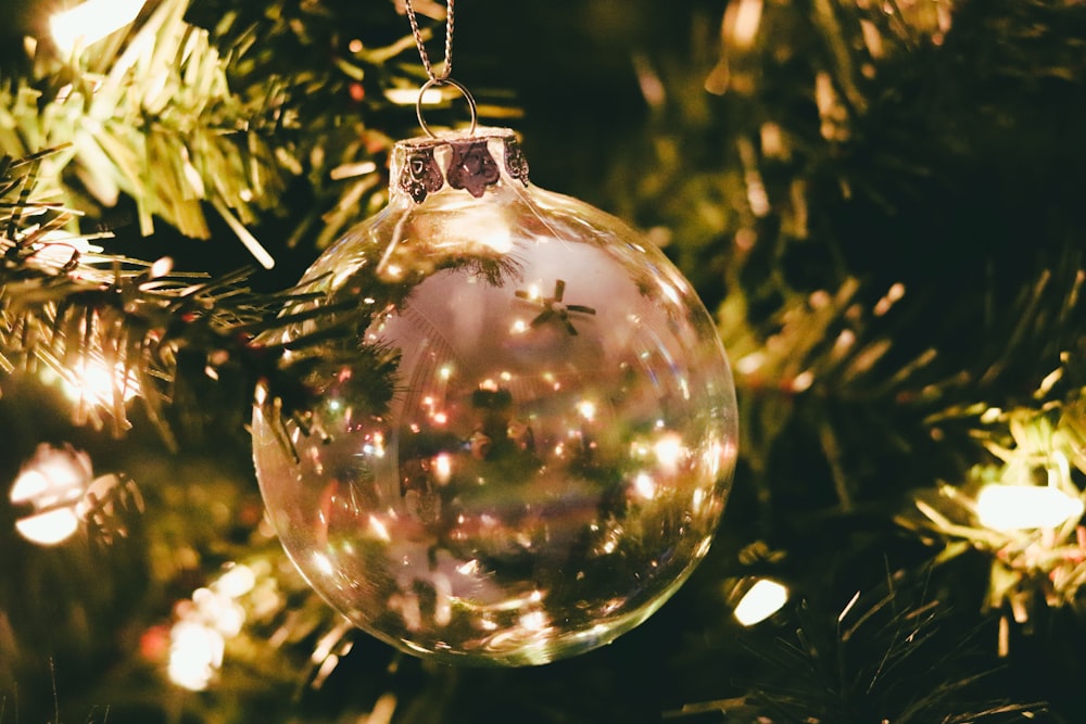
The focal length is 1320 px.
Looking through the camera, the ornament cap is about 8.8 in away.
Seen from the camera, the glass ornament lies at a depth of 8.0 in.
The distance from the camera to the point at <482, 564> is 8.2 in.
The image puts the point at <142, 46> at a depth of 9.8 in.
